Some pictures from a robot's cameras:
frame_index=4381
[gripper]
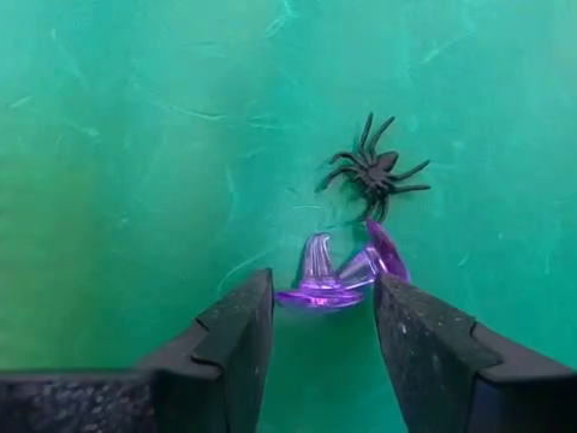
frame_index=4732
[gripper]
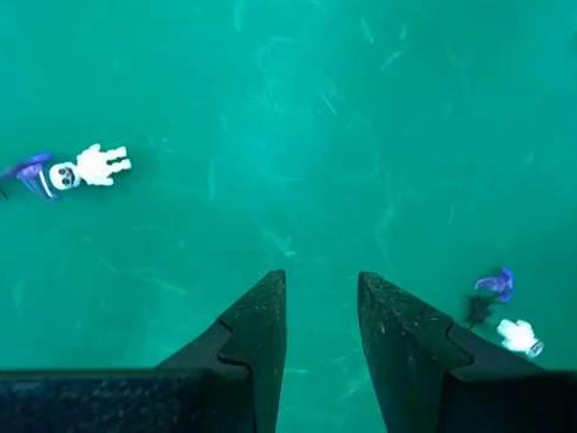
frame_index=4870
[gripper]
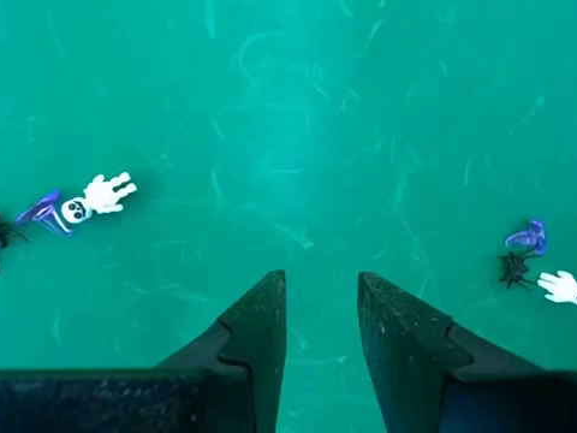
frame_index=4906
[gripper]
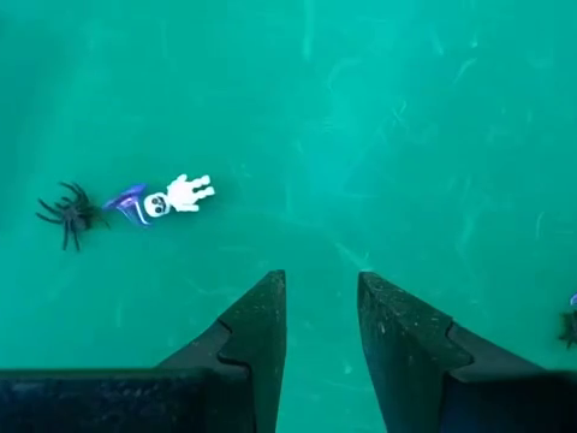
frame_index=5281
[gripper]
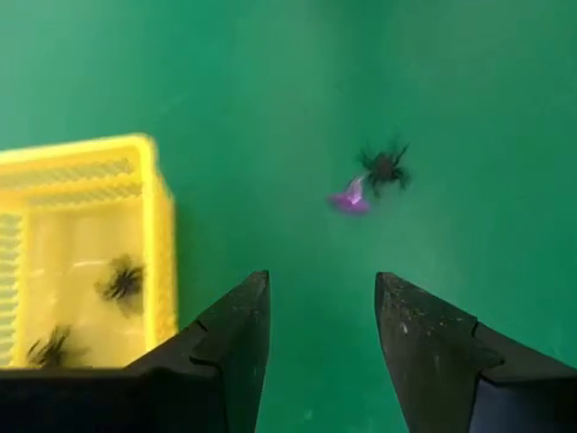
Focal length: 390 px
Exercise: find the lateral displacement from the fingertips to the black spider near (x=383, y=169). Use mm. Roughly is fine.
44 mm right.
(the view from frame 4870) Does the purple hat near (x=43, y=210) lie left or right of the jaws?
Left.
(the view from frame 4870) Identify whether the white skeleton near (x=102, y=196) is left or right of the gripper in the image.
Left.
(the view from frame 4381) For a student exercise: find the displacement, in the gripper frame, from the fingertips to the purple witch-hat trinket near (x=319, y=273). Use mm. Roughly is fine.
2 mm left, 7 mm up, 4 mm back.
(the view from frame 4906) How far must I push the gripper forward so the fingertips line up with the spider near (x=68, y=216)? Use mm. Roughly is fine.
Around 89 mm.
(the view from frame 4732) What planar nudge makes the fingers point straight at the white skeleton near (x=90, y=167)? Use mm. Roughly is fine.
103 mm left, 17 mm up.
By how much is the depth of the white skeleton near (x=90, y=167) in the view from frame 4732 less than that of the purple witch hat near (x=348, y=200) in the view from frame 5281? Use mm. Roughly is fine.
38 mm.
